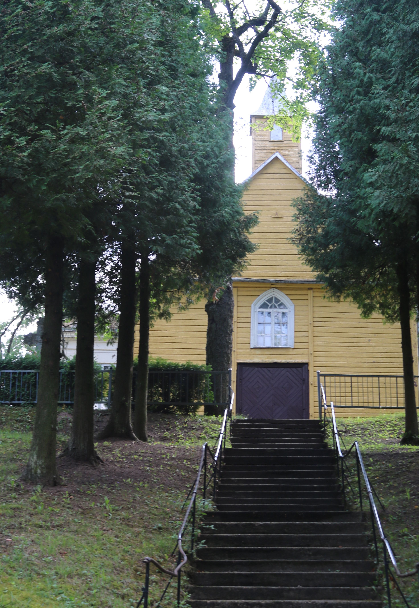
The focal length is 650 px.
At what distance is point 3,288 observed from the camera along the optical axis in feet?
46.3

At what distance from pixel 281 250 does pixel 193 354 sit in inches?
181

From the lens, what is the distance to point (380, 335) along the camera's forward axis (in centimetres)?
2133

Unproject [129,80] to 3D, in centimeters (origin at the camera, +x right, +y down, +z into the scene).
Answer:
(-109, -305, 875)

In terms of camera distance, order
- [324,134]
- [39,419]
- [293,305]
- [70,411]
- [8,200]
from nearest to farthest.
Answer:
[8,200], [39,419], [324,134], [70,411], [293,305]

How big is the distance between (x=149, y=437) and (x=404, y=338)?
6.11 m

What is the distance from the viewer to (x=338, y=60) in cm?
1188

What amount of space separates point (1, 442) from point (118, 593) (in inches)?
269

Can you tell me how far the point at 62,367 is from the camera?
18.0 m

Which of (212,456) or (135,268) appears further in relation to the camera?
(135,268)

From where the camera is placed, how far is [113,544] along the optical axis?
8004 mm

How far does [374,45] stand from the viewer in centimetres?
1092

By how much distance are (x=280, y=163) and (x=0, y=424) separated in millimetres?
13026

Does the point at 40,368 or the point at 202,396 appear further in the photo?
the point at 202,396

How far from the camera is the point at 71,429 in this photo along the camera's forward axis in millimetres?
11909

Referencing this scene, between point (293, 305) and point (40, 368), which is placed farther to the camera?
point (293, 305)

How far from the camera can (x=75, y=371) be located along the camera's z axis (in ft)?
38.5

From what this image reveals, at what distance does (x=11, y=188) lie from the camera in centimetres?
761

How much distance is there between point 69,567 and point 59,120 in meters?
5.14

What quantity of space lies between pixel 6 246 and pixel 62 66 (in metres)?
4.08

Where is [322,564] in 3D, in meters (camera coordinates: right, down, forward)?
(1.48, 3.39, 8.55)

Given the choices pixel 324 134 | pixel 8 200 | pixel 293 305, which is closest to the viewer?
pixel 8 200

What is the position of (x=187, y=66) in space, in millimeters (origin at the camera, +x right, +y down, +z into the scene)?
(-410, -4356, 11746)
